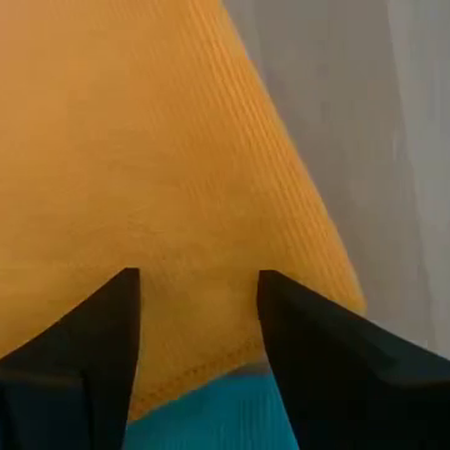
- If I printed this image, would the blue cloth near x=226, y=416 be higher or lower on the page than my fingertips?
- lower
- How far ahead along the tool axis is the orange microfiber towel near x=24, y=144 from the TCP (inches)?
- 0.8 inches
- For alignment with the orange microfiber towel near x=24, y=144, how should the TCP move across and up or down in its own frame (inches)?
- left: 2.0 inches, up: 1.4 inches
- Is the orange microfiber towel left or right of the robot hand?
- left
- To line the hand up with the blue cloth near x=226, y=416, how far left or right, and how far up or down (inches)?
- right: 0.3 inches, down: 1.4 inches
